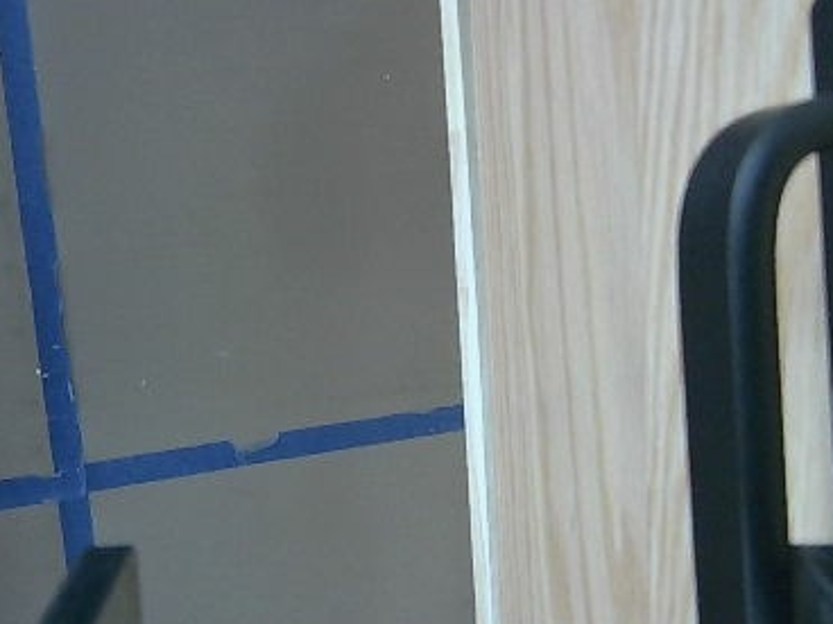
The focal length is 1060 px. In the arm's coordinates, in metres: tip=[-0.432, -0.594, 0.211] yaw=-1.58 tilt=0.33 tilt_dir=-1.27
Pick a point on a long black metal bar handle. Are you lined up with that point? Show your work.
Long black metal bar handle: at (739, 177)
Spot straight below the gripper: (235, 376)
Error right in the picture ~ 0.033 m
Error up in the picture ~ 0.058 m
Picture right, in the arm's axes = (cos(yaw), sin(yaw)) = (cos(-1.58), sin(-1.58)) = (-0.009, -1.000)
Picture up, in the arm's axes = (-sin(yaw), cos(yaw)) = (1.000, -0.009)
Move = error right * picture right + error up * picture up = 0.033 * (-0.009, -1.000) + 0.058 * (1.000, -0.009) = (0.058, -0.034) m
Goal = tip + move = (-0.432, -0.594) + (0.058, -0.034) = (-0.374, -0.628) m
Distance to move = sqrt(0.058**2 + (-0.034)**2) = 0.067 m
Lined up (within 0.02 m)? 0.067 >= 0.02, so no
